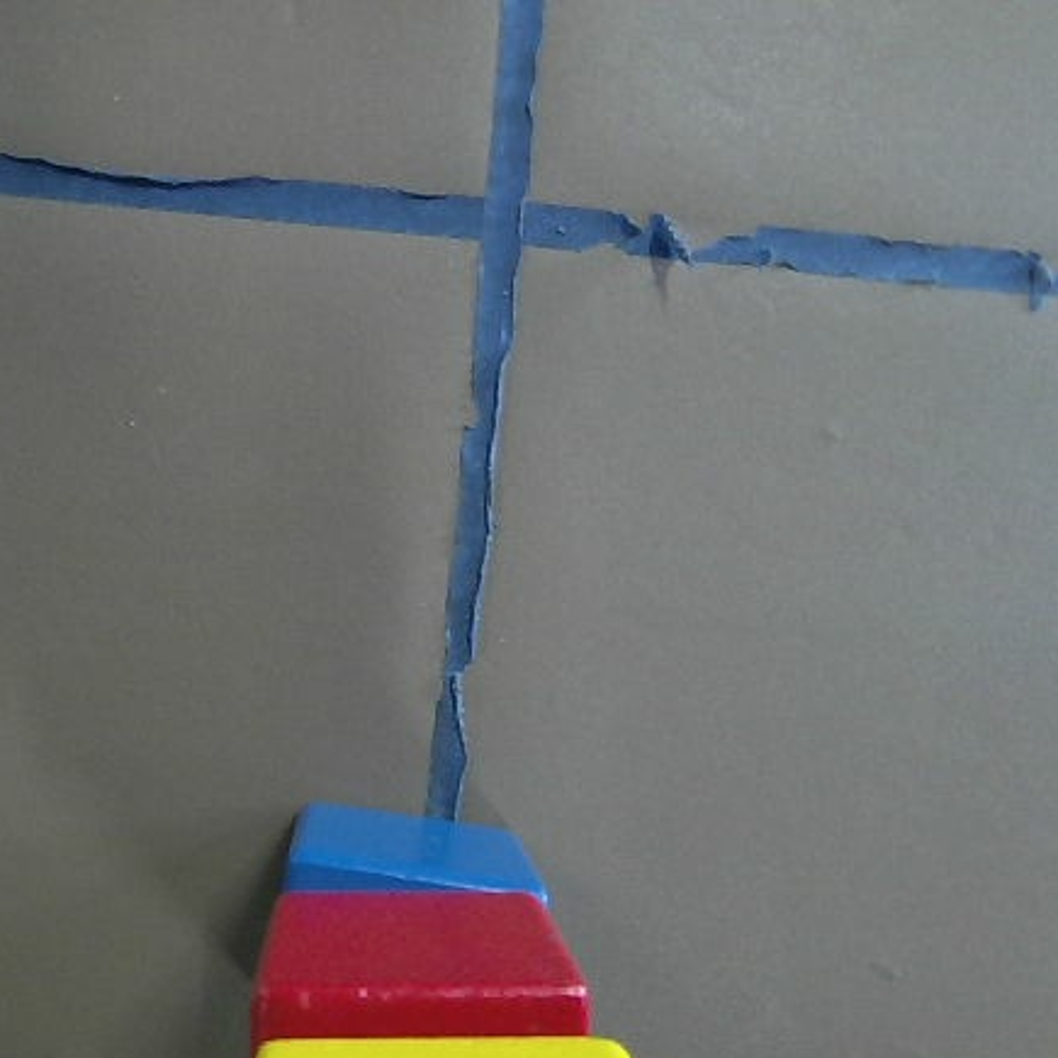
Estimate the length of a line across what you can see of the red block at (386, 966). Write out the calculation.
Physical span: about 4.9 cm
Opposite edges: (258, 972), (571, 958)
Span in the image = sqrt((571 - 258)^2 + (972 - 958)^2) = 313 px
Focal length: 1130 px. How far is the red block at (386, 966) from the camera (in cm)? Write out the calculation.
Distance = focal length * physical span / span in the image = 1130 * 4.9 / 313 = 17.7 cm
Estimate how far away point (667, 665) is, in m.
0.264
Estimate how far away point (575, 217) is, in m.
0.261
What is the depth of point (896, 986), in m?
0.266
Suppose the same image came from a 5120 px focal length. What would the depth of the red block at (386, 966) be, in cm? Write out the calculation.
Distance = focal length * physical span / span in the image = 5120 * 4.9 / 313 = 80.2 cm
